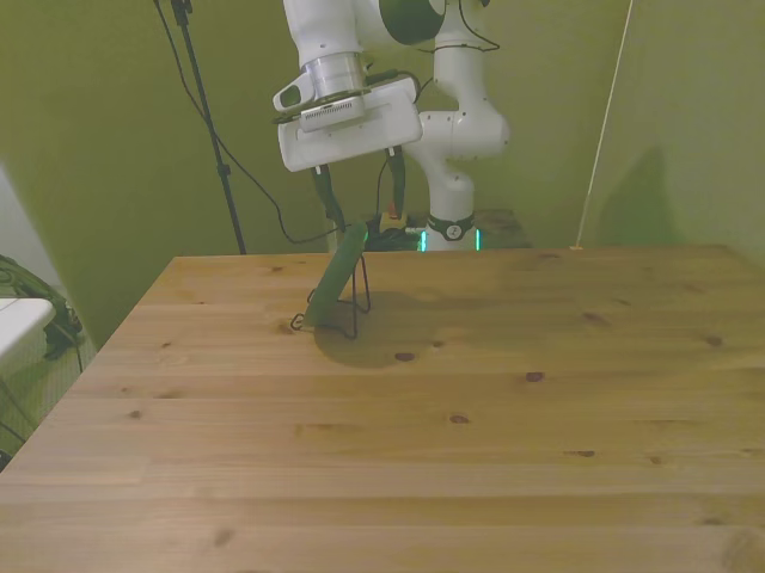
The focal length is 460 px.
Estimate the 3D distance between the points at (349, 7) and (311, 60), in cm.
8.3
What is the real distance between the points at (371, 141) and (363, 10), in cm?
17.0
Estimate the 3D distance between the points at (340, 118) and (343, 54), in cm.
7.9
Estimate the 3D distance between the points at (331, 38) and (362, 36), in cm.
7.3
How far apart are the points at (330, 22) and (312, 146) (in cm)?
15.3
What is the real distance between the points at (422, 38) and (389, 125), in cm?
12.5
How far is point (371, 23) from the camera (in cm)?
61.5
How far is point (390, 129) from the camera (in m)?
0.614
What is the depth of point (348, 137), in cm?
62.9
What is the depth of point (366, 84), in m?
0.612
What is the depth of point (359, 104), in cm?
61.3
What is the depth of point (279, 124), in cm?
63.7
